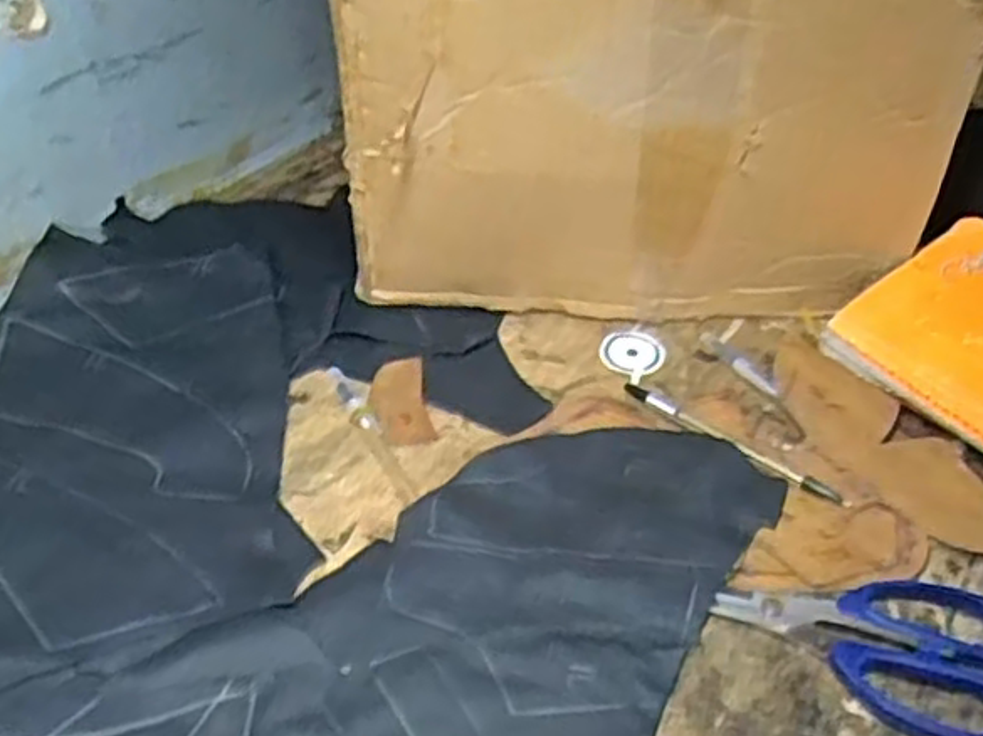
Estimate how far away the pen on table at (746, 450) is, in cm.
55.5
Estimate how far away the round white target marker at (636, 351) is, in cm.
62.6
